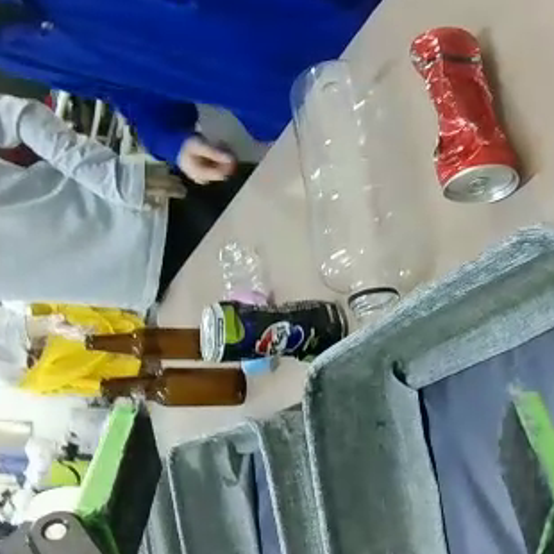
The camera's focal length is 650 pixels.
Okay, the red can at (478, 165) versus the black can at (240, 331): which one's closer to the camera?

red can

